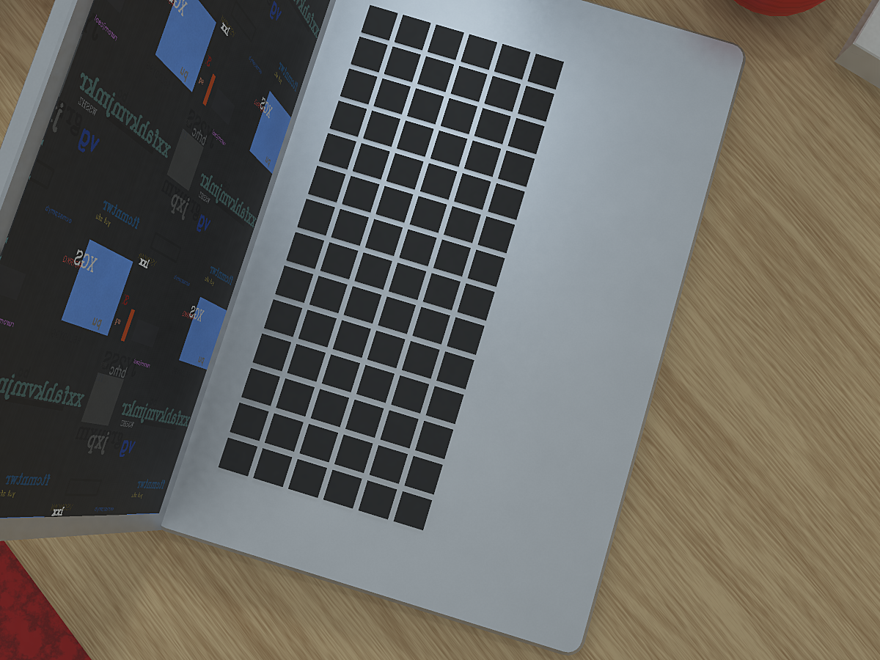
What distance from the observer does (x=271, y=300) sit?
0.53 meters

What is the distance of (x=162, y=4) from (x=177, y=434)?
0.21 m

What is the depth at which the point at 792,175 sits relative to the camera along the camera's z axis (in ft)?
1.80

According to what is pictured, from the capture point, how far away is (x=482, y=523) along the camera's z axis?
0.51 meters

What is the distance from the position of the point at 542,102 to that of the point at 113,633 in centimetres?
36.2

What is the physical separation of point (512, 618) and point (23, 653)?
94.3cm

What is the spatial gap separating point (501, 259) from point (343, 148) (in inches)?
4.11

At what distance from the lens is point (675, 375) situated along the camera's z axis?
1.756 ft

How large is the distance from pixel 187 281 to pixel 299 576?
16.8cm

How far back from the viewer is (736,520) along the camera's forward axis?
526 mm

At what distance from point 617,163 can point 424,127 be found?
106 mm

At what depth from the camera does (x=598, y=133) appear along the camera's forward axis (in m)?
0.54

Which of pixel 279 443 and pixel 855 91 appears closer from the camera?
pixel 279 443

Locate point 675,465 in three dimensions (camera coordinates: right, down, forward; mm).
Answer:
(125, 72, 529)

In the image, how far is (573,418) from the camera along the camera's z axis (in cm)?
52.0

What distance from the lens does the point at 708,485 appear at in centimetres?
52.8

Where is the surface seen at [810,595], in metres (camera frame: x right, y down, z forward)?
(0.195, 0.140, 0.522)

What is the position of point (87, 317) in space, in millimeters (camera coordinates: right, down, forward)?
(-138, -5, 389)

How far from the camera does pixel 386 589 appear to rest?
1.668 ft

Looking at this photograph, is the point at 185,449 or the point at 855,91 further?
the point at 855,91
